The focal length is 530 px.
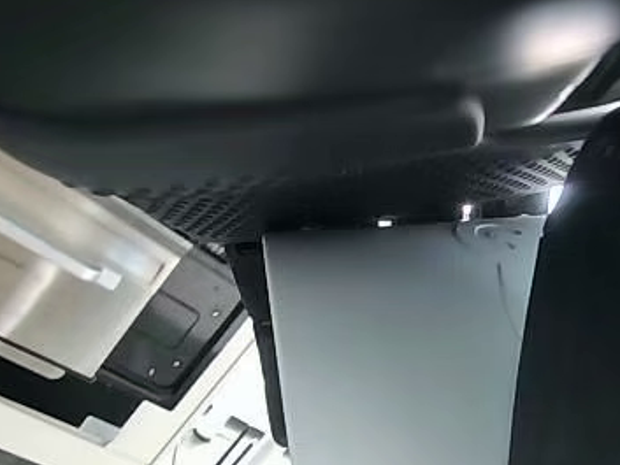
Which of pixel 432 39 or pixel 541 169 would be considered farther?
pixel 541 169

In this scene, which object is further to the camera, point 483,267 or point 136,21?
point 483,267

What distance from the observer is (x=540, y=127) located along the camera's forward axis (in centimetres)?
7.0

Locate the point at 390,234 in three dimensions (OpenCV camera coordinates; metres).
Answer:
(0.014, 0.000, 0.089)

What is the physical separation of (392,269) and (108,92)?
4.9 cm

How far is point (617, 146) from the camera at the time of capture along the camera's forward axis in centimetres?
5.9

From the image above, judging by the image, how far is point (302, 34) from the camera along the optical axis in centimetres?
5.2

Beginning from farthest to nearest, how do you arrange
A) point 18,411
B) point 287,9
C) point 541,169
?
point 18,411
point 541,169
point 287,9

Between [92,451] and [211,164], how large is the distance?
3.649 ft

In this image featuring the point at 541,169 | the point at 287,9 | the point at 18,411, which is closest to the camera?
the point at 287,9

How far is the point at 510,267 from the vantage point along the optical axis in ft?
0.284

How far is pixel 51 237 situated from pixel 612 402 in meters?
0.833

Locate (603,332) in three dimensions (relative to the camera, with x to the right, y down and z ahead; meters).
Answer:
(0.036, 0.012, 0.060)

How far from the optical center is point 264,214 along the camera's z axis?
0.089 meters

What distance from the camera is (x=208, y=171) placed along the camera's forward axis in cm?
6.5

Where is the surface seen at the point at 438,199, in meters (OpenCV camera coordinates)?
(0.021, -0.005, 0.085)

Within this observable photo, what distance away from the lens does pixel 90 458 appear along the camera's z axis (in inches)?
39.93

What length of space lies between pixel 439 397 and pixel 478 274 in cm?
2.2

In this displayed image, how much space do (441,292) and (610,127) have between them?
0.037 meters

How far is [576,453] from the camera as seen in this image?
6.2cm

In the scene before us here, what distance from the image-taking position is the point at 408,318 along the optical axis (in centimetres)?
8.6

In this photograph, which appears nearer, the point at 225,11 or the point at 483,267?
the point at 225,11

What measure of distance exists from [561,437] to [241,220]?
0.059 m
